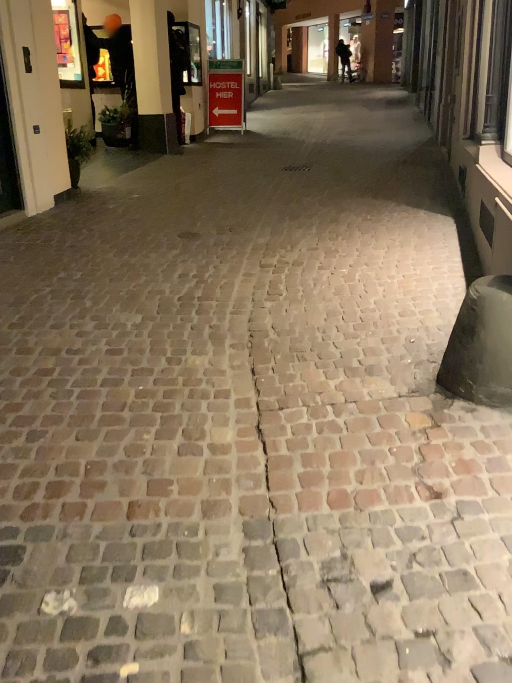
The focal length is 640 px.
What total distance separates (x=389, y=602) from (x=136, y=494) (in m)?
0.89

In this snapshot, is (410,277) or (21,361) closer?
(21,361)

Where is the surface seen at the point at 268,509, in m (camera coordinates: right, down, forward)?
(0.04, 0.54, 2.07)

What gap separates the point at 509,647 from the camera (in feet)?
5.15

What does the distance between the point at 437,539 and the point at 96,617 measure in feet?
3.23

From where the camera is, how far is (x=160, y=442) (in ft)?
7.97

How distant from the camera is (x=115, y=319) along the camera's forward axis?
349 cm

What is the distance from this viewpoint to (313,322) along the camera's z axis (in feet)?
11.1

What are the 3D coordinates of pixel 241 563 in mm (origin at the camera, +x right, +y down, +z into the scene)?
(-42, 640, 1857)

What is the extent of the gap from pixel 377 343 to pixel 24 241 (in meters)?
3.07

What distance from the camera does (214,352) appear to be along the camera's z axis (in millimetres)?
3128

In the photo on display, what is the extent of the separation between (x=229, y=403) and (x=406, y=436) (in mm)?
747

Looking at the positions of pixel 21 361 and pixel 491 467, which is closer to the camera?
pixel 491 467

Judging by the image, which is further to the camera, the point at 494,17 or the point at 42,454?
the point at 494,17

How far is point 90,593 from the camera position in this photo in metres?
1.73

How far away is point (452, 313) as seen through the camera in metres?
3.31

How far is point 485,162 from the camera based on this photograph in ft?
12.9

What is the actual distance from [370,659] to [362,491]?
639 millimetres

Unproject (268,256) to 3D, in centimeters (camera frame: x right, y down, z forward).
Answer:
(9, -60, 449)

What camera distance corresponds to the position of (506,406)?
2.51 metres

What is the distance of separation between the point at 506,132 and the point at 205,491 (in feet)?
11.2

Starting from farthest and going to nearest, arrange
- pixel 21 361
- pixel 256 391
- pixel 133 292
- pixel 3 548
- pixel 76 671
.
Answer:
pixel 133 292 > pixel 21 361 > pixel 256 391 > pixel 3 548 > pixel 76 671

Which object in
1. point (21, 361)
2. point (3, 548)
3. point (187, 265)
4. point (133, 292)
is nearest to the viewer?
point (3, 548)
